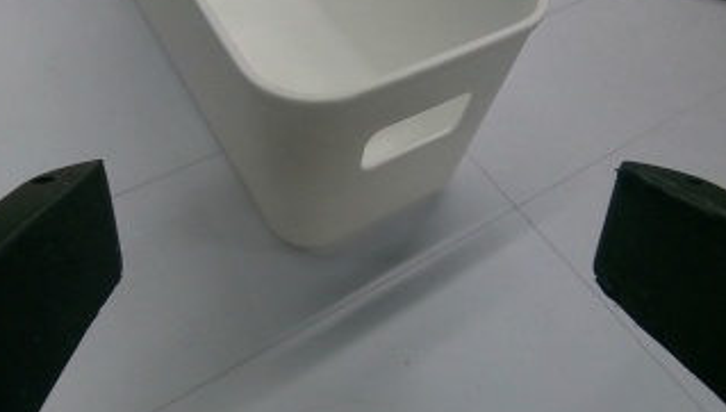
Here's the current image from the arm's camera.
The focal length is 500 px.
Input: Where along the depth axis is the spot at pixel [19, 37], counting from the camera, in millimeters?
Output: 256 mm or so.
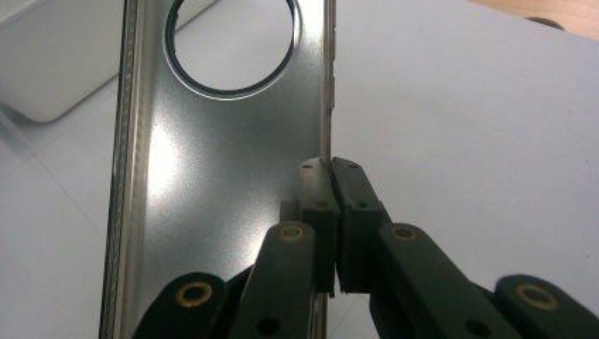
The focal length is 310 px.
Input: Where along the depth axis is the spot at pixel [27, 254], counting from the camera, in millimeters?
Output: 240 mm or so.
